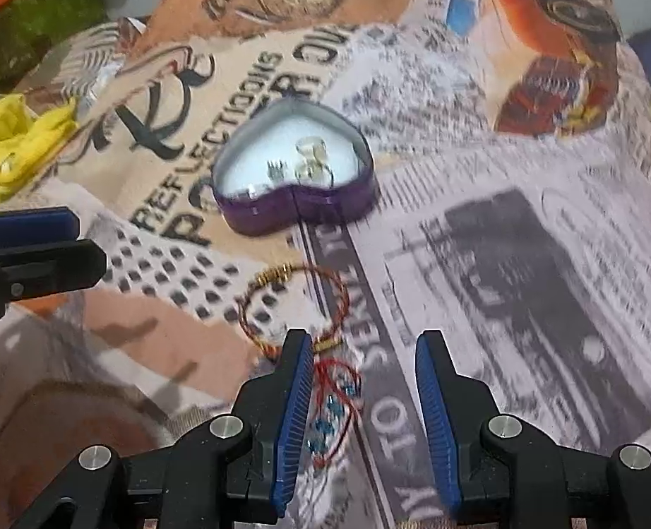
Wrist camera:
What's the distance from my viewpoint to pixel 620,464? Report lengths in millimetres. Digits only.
61
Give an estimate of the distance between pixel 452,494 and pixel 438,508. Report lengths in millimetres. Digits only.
101
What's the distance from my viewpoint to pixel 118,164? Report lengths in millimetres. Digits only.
310
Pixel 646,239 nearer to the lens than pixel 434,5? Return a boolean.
true
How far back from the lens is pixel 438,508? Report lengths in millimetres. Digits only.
151
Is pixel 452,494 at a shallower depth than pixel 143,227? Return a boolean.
true
